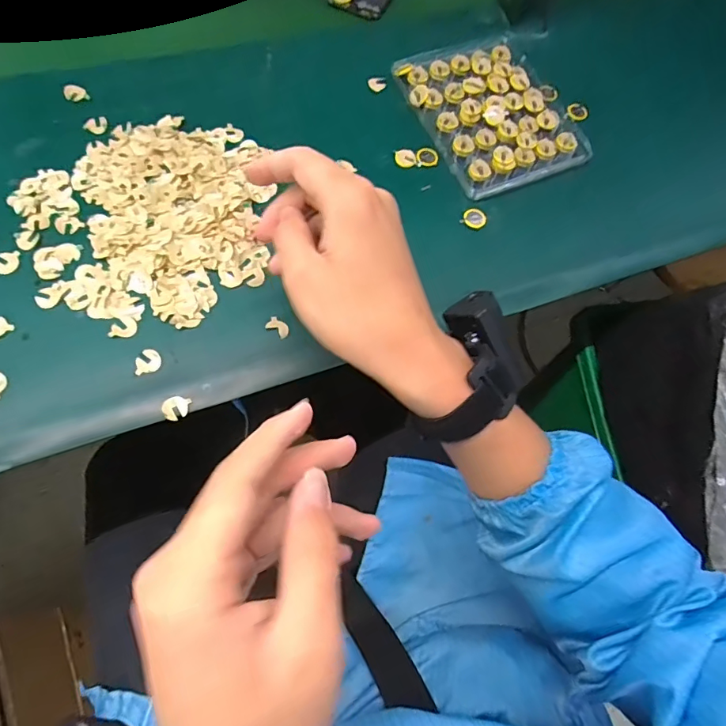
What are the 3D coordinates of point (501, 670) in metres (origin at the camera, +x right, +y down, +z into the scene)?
(0.101, 0.226, 0.344)

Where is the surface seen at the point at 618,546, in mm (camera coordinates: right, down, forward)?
(157, 112, 286)

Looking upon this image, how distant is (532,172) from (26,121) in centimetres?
46.2

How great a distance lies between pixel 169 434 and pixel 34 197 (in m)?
0.321

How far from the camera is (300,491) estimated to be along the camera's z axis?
0.198 metres

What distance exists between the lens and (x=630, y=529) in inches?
11.49

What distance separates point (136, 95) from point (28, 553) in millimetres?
907

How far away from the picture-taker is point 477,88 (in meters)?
0.464

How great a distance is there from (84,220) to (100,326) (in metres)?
0.098

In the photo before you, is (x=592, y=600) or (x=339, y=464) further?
(x=592, y=600)

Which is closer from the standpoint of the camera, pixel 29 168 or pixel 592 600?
pixel 592 600

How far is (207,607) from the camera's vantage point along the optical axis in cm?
15.4

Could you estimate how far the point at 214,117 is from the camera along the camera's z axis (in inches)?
17.05

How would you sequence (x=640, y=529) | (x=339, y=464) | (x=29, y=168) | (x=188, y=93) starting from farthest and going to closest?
(x=188, y=93)
(x=29, y=168)
(x=640, y=529)
(x=339, y=464)

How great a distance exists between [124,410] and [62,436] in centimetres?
4.4

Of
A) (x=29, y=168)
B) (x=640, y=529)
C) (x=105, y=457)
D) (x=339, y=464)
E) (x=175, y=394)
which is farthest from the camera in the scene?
(x=105, y=457)

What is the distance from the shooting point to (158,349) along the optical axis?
35.5 centimetres

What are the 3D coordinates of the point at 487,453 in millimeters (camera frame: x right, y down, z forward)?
(74, 54, 278)

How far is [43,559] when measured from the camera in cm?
92.5

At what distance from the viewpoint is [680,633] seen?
0.867ft

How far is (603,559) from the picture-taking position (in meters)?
0.283

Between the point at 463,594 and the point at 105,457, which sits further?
the point at 105,457

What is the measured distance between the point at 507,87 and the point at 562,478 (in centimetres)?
39.1
